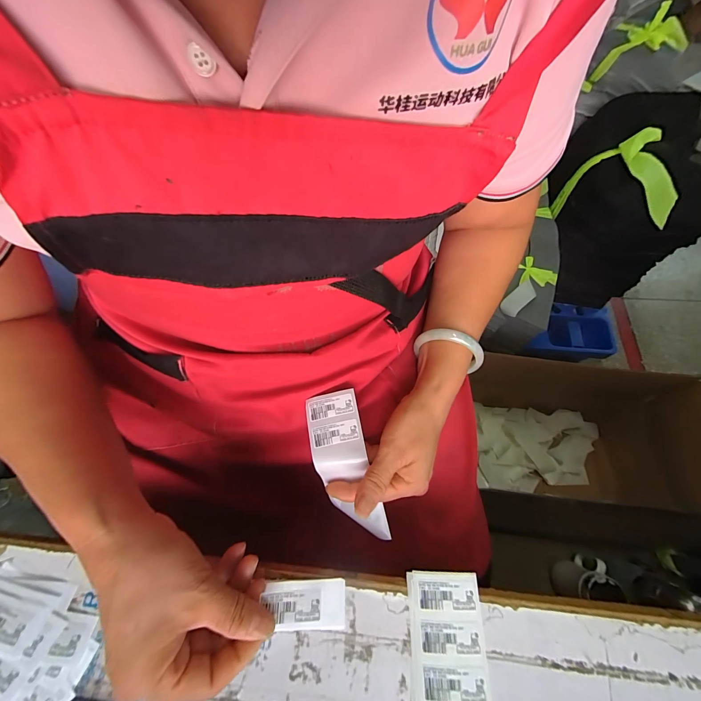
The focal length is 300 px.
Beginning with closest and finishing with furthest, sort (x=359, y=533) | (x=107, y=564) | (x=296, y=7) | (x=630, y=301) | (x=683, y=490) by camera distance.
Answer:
(x=296, y=7)
(x=107, y=564)
(x=359, y=533)
(x=683, y=490)
(x=630, y=301)

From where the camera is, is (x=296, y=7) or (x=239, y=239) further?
(x=239, y=239)

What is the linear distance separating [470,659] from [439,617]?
0.032 metres

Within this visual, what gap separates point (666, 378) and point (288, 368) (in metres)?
0.908

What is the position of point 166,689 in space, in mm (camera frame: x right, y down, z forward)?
(-105, 193, 173)

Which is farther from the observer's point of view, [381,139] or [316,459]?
[316,459]

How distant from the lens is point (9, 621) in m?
0.235

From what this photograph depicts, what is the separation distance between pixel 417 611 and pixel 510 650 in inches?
2.82

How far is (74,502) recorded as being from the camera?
0.190 meters

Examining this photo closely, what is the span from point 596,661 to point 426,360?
25.6 cm

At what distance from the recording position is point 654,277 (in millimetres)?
1222

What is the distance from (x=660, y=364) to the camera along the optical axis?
107.3cm

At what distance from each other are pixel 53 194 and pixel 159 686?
0.264 meters

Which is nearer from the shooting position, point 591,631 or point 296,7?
point 296,7

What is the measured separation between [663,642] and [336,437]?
11.27 inches

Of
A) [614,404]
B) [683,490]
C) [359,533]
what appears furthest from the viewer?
[614,404]

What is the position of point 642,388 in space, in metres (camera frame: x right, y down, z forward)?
(0.720, 0.093, 0.750)

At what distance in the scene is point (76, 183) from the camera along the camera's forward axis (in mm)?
136

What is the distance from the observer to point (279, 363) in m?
0.257

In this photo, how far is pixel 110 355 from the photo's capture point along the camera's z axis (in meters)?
0.304

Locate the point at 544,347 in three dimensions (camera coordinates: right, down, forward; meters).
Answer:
(0.630, -0.011, 0.989)

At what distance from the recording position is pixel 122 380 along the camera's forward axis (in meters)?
0.301

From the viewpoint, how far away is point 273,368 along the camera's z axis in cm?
25.8
